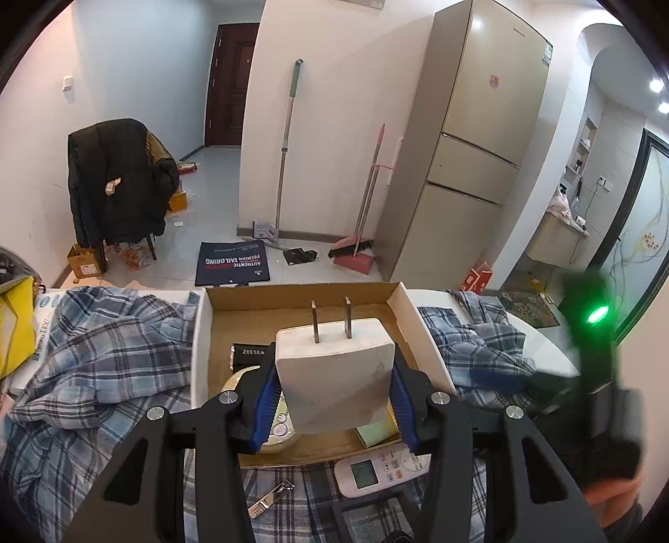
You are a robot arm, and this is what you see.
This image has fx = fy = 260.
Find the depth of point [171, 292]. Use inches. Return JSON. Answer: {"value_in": 11.6}
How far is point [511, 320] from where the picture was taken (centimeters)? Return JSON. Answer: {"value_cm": 39.7}
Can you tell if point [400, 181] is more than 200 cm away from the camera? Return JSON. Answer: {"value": false}
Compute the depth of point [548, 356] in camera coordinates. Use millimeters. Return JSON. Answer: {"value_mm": 339}
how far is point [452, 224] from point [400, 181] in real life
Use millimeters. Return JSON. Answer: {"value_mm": 389}
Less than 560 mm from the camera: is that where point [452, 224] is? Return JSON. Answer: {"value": false}
